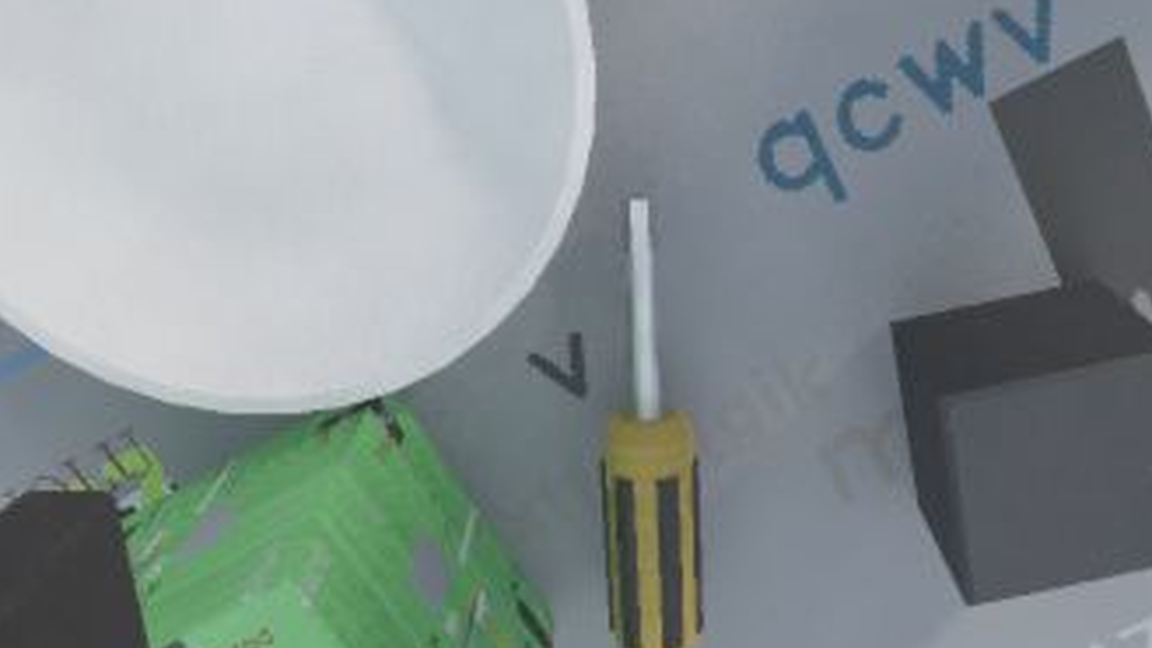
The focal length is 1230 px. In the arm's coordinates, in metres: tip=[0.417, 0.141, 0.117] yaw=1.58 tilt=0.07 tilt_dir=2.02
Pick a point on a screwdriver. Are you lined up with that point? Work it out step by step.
Screwdriver: pixel (649, 478)
Going straight down, the gripper lands at: (664, 225)
Offset right in the image ≈ -0.004 m
Offset up in the image ≈ -0.044 m
Image right, in the arm's axes = (cos(yaw), sin(yaw)) = (cos(1.58), sin(1.58)) = (-0.009, 1.000)
Image up, in the arm's axes = (-sin(yaw), cos(yaw)) = (-1.000, -0.009)
Move = offset right · image right + offset up · image up = -0.004 · (-0.009, 1.000) + (-0.044) · (-1.000, -0.009) = (0.044, -0.004) m
New position = tip + move = (0.417, 0.141) + (0.044, -0.004) = (0.461, 0.137) m
Distance to move = √(0.044² + (-0.004)²) = 0.044 m
Lined up (within 0.02 m)? 0.044 ≥ 0.02, so no
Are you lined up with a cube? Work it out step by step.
Cube: pixel (1045, 439)
Going straight down, the gripper lands at: (664, 225)
Offset right in the image ≈ 0.063 m
Offset up in the image ≈ -0.029 m
Image right, in the arm's axes = (cos(yaw), sin(yaw)) = (cos(1.58), sin(1.58)) = (-0.009, 1.000)
Image up, in the arm's axes = (-sin(yaw), cos(yaw)) = (-1.000, -0.009)
Move = offset right · image right + offset up · image up = 0.063 · (-0.009, 1.000) + (-0.029) · (-1.000, -0.009) = (0.028, 0.063) m
New position = tip + move = (0.417, 0.141) + (0.028, 0.063) = (0.445, 0.204) m
Distance to move = √(0.028² + 0.063²) = 0.069 m
Lined up (within 0.02 m)? 0.069 ≥ 0.02, so no
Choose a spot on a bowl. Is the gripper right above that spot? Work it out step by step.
Bowl: pixel (218, 57)
Going straight down, the gripper lands at: (664, 225)
Offset right in the image ≈ -0.076 m
Offset up in the image ≈ 0.033 m
Image right, in the arm's axes = (cos(yaw), sin(yaw)) = (cos(1.58), sin(1.58)) = (-0.009, 1.000)
Image up, in the arm's axes = (-sin(yaw), cos(yaw)) = (-1.000, -0.009)
Move = offset right · image right + offset up · image up = -0.076 · (-0.009, 1.000) + 0.033 · (-1.000, -0.009) = (-0.032, -0.076) m
New position = tip + move = (0.417, 0.141) + (-0.032, -0.076) = (0.385, 0.065) m
Distance to move = √((-0.032)² + (-0.076)²) = 0.082 m
Lined up (within 0.02 m)? 0.082 ≥ 0.02, so no
